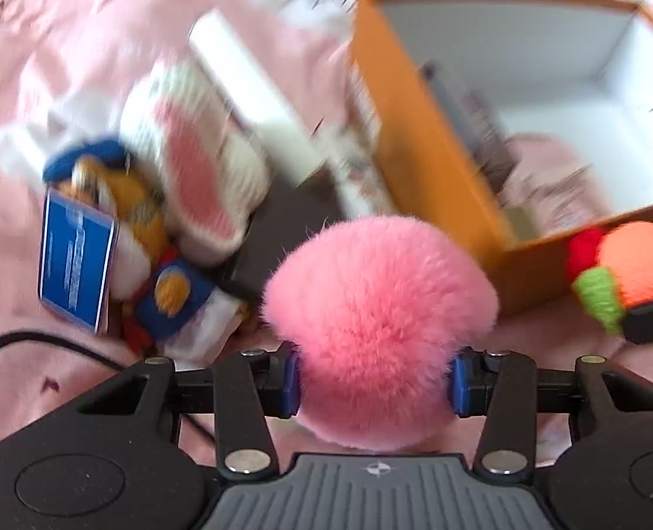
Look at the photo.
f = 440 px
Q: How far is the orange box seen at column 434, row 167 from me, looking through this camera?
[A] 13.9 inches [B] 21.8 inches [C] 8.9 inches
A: C
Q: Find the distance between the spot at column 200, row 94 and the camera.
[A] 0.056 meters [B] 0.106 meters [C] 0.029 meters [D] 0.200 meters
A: D
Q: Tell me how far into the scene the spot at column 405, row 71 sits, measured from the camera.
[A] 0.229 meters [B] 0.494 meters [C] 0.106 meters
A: A
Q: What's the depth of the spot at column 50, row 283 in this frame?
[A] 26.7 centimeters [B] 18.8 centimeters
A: B
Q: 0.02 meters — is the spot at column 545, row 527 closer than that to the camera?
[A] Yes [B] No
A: B
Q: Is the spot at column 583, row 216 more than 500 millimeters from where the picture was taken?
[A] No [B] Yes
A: A
